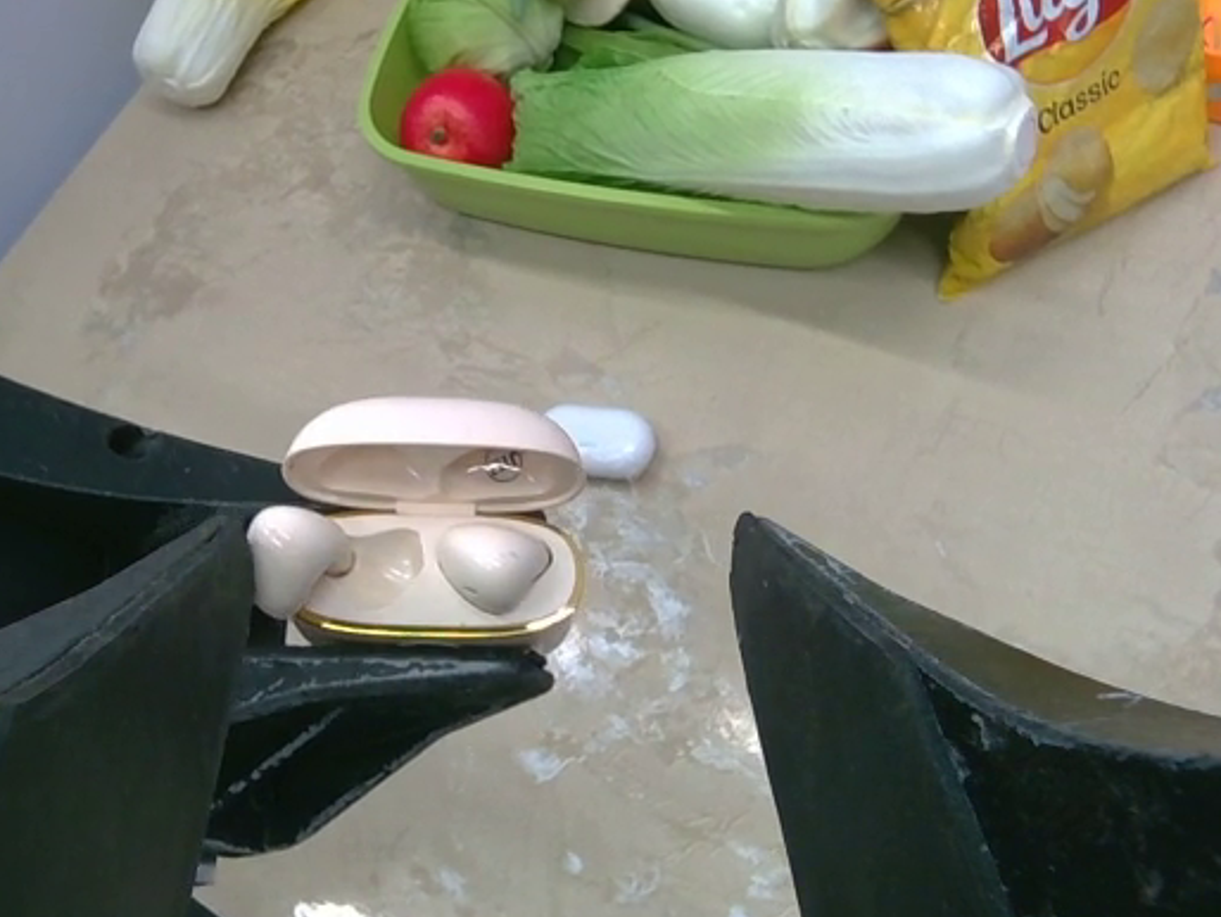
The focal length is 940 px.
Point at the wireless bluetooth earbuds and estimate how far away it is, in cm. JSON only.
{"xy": [495, 564], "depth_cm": 15.7}
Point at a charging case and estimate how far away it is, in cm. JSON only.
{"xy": [435, 606], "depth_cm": 16.1}
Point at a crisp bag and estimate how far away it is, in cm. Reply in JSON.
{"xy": [1039, 32], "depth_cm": 44.6}
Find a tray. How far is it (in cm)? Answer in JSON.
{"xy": [675, 217], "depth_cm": 51.5}
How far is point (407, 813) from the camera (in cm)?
46.7
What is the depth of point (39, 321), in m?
0.677
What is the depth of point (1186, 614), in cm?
42.7
